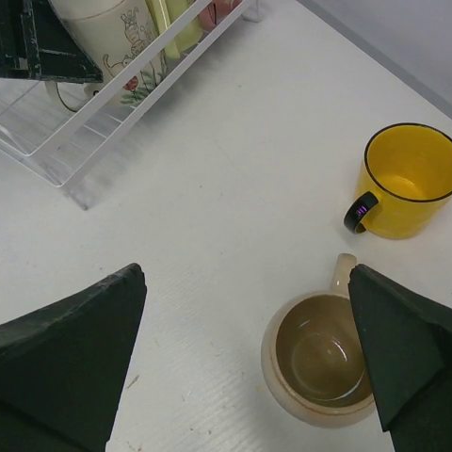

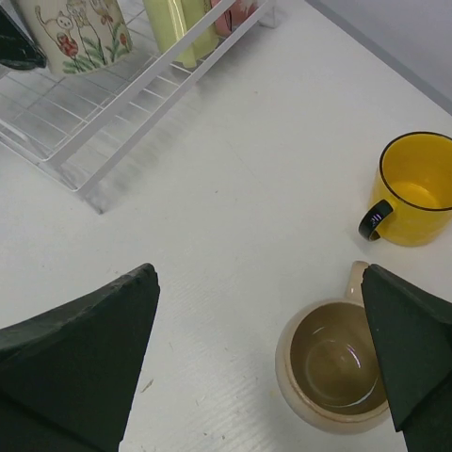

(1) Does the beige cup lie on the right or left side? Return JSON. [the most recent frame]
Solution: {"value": "right"}
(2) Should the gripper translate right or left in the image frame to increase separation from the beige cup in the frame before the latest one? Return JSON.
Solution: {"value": "left"}
